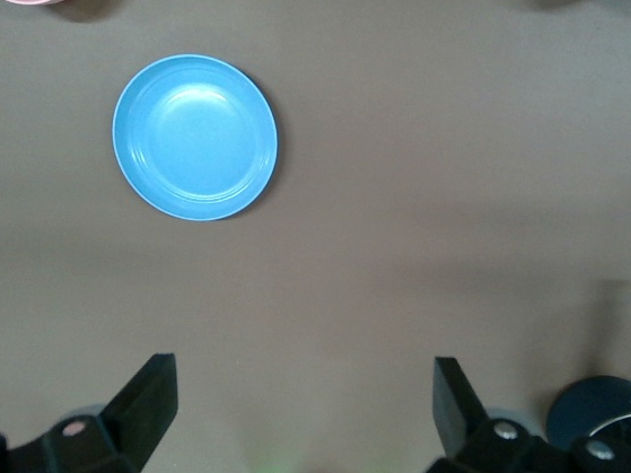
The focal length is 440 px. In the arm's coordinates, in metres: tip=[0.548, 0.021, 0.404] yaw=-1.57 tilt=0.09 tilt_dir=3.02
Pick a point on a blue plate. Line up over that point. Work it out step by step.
Blue plate: at (196, 138)
Going straight down, the gripper lands at: (329, 189)
Gap right in the image ≈ -0.163 m
Gap up in the image ≈ 0.067 m
Image right, in the arm's axes = (cos(yaw), sin(yaw)) = (cos(-1.57), sin(-1.57)) = (0.001, -1.000)
Image up, in the arm's axes = (-sin(yaw), cos(yaw)) = (1.000, 0.001)
Move = gap right · image right + gap up · image up = -0.163 · (0.001, -1.000) + 0.067 · (1.000, 0.001) = (0.067, 0.163) m
Target = tip + move = (0.548, 0.021) + (0.067, 0.163) = (0.615, 0.184) m
Distance to move = √(0.067² + 0.163²) = 0.176 m
Lined up already (within 0.02 m)? 0.176 ≥ 0.02, so no
